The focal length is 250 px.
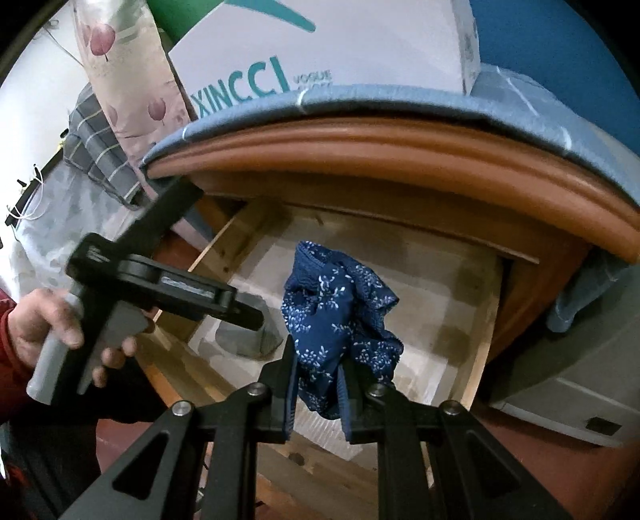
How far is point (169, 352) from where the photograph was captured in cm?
24.6

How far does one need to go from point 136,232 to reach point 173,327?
21.7 cm

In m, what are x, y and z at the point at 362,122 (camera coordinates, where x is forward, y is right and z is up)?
(0.110, 0.023, 0.079)

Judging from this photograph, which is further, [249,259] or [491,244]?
[249,259]

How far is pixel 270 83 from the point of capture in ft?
0.520

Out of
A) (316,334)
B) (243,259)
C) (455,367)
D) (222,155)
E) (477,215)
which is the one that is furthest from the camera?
(243,259)

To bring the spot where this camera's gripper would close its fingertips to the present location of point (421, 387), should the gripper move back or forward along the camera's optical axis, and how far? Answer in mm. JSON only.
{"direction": "forward", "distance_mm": 96}

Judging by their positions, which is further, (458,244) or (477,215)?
(458,244)

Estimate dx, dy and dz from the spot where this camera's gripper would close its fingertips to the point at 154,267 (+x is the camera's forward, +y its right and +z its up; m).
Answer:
(0.017, -0.113, 0.042)

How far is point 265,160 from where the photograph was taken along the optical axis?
150 millimetres

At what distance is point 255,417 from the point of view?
0.069m

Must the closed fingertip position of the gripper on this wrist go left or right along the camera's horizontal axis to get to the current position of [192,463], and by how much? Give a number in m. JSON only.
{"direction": "left", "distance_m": 0.038}

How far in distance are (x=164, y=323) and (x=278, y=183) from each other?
0.838 ft

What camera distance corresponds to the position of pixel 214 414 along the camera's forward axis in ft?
0.227

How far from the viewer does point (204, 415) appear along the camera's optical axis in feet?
0.223

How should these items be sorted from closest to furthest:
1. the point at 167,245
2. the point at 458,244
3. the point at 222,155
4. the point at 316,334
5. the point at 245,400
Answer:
the point at 245,400, the point at 316,334, the point at 222,155, the point at 458,244, the point at 167,245

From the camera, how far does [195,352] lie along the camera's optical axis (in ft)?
1.064

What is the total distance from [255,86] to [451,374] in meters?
0.338

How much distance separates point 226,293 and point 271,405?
10.4 centimetres

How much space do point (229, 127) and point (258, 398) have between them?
176 millimetres

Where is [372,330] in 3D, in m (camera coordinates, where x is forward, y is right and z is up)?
(0.119, 0.028, -0.027)

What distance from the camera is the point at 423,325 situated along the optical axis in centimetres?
26.4

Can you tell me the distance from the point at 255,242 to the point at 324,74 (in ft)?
1.043

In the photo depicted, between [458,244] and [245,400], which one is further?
[458,244]

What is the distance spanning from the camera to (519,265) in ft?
0.568

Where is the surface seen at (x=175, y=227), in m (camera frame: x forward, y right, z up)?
(0.712, -0.459, 0.155)

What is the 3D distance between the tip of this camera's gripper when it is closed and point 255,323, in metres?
0.114
